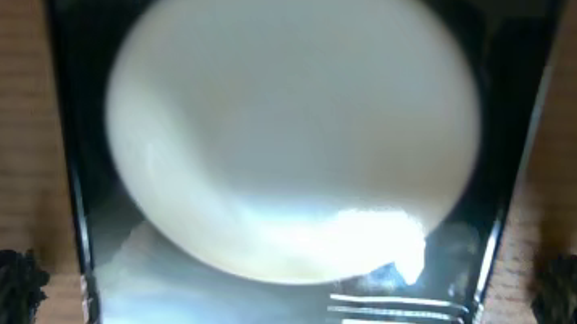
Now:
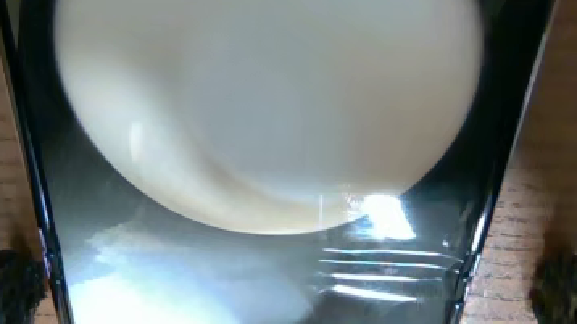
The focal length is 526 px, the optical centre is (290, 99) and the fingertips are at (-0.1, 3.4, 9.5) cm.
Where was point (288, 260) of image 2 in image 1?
[303, 306]
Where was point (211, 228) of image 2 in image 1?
[233, 276]
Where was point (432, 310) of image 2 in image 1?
out of view
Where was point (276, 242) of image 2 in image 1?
[292, 290]
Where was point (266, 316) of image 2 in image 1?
out of view
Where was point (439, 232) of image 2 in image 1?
[445, 282]
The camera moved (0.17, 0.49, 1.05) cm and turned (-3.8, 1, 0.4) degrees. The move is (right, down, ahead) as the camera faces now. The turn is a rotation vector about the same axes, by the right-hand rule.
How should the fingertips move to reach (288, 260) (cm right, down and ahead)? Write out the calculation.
Same point in image 1: (303, 306)
Lens distortion: small
Without the rotation = (303, 306) rotated by (3.8, -1, -0.4) degrees = (295, 267)
Parallax in x = 295 - 288 = 7 px, too small to triangulate
Depth by eye ~ 8.5 cm
Right of the camera = (x - centre x) * depth / focal length = (288 - 290) * 8.5 / 526 = 0.0 cm
Down from the camera = (y - centre y) * depth / focal length = (260 - 99) * 8.5 / 526 = 2.6 cm
Offset = (right, down, depth) - fingertips = (0.0, 2.6, 8.5) - (-0.1, 3.4, 9.5) = (0.1, -0.8, -1.0) cm
If I closed now, would that point be between the fingertips? maybe
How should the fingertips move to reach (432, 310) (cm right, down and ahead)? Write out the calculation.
Same point in image 1: out of view, so can't triangulate
Depth by eye ~ 9.2 cm
Right of the camera = (x - centre x) * depth / focal length = (432 - 290) * 9.2 / 526 = 2.5 cm
Down from the camera = (y - centre y) * depth / focal length = (310 - 99) * 9.2 / 526 = 3.7 cm
Offset = (right, down, depth) - fingertips = (2.5, 3.7, 9.2) - (-0.1, 3.4, 9.5) = (2.6, 0.3, -0.3) cm
If I closed now, would that point be between the fingertips? maybe
